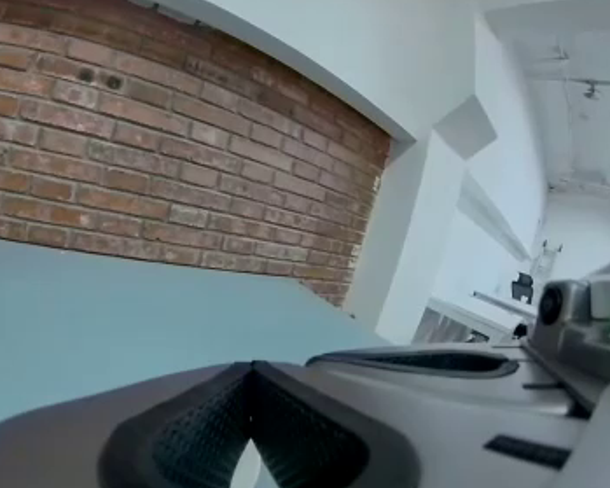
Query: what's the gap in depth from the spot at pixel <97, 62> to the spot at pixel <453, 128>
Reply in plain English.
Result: The depth of the spot at pixel <453, 128> exceeds that of the spot at pixel <97, 62> by 64.2 cm.
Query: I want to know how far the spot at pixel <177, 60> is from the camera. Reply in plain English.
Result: The camera sees the spot at pixel <177, 60> at a depth of 53.9 cm.
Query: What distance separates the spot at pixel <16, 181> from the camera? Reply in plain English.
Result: From the lens, the spot at pixel <16, 181> is about 36.8 cm away.
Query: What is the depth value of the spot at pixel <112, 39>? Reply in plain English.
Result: Along the camera's viewing axis, the spot at pixel <112, 39> is 42.3 cm out.
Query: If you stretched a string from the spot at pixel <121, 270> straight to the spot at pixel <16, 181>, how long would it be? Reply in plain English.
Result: The Euclidean distance from the spot at pixel <121, 270> to the spot at pixel <16, 181> measures 33.9 cm.
